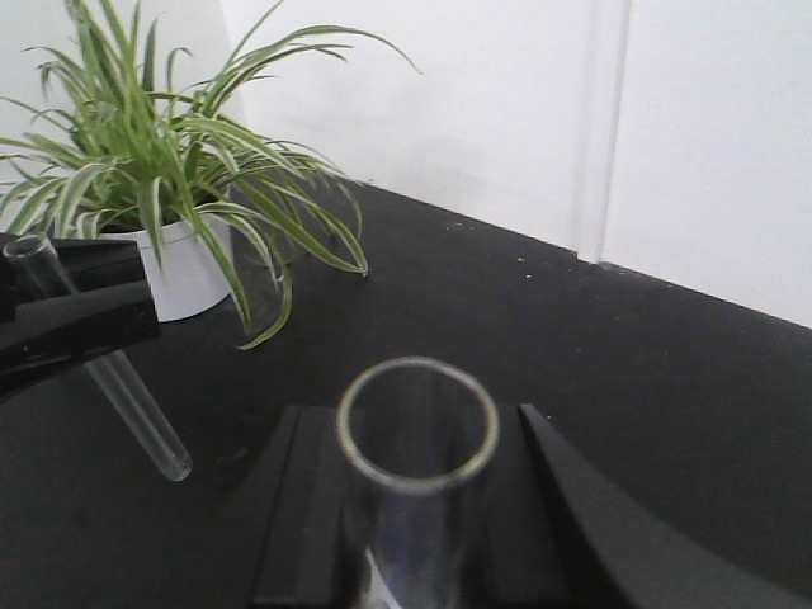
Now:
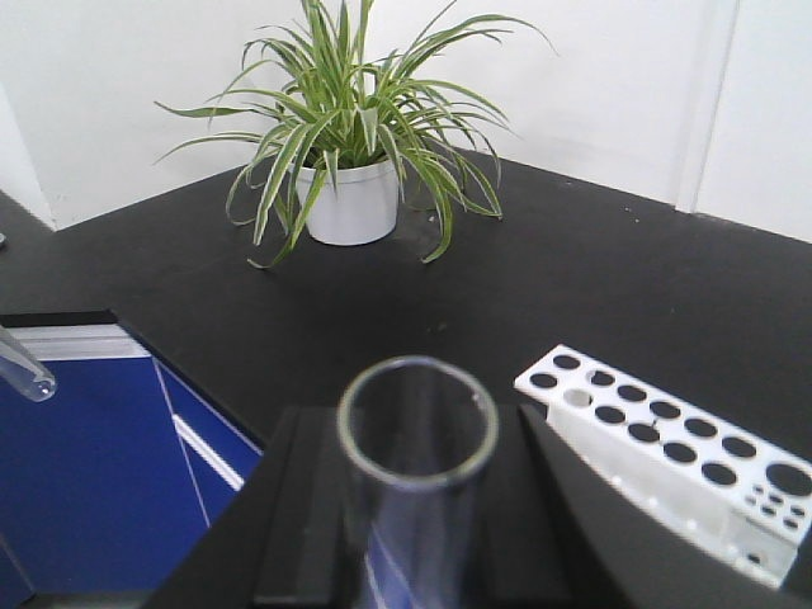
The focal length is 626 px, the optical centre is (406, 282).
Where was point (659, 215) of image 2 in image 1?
[558, 267]
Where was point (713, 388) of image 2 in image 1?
hidden
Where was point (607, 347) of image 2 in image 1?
hidden
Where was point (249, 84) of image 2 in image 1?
hidden
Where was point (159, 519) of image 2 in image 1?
out of view
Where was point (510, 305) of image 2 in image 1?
hidden
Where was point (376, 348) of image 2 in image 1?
[140, 492]
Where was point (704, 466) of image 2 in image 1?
out of view
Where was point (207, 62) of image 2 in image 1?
[11, 88]
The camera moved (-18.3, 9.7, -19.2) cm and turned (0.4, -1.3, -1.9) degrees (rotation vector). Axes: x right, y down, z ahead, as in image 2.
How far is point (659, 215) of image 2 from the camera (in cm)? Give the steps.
Match in image 1: (558, 267)
Lens distortion: small
With the camera's turn undone = (558, 267) rotated by (-0.4, 1.3, 1.9) degrees = (573, 277)
Disparity in x = 573 - 659 = -86 px
Pixels from centre = 573 - 406 = 167 px
Depth = (focal length * move right - pixels from centre * move ahead) / disparity = (626 * (-18.3) - 167 * (-19.2)) / (-86) = (-11455.8 - (-3206.4)) / (-86) = -8249.4 / (-86) = 95.9 cm
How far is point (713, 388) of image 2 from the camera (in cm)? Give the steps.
Match in image 1: hidden, so can't triangulate
Depth by eye: about 65.0 cm
